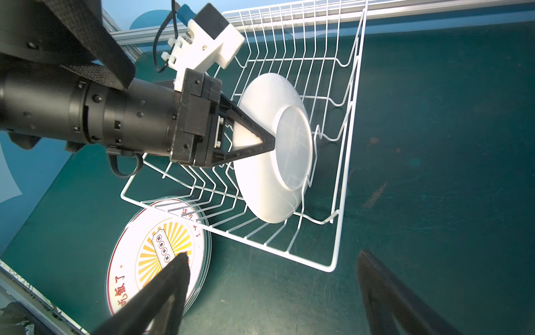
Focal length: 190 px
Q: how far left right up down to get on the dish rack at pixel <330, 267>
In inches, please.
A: 2.5 to the right and 3.8 down
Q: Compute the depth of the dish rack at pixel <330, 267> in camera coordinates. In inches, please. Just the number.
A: 7.6
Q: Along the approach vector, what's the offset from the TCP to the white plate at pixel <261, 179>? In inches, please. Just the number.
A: 4.8
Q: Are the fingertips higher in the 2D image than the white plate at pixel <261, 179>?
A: no
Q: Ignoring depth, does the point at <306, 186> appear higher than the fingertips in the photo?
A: yes
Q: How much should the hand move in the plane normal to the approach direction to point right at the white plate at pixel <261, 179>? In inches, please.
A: 0.3 to the left and 1.5 down
